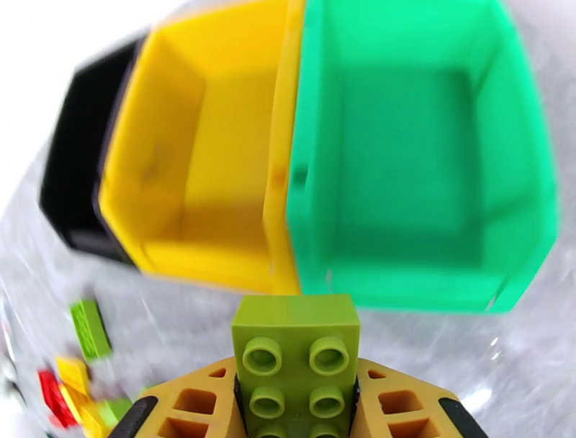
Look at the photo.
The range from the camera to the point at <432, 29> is fifteen centimetres.
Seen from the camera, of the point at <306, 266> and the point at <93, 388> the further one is the point at <93, 388>.
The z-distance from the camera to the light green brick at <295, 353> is six centimetres.
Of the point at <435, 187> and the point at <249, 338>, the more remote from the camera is the point at <435, 187>.
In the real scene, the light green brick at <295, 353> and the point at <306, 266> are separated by eight centimetres, point to point.
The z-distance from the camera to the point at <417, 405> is six centimetres.
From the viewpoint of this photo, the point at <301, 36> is thirteen centimetres away.
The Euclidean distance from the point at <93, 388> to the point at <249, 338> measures thirty-four centimetres.
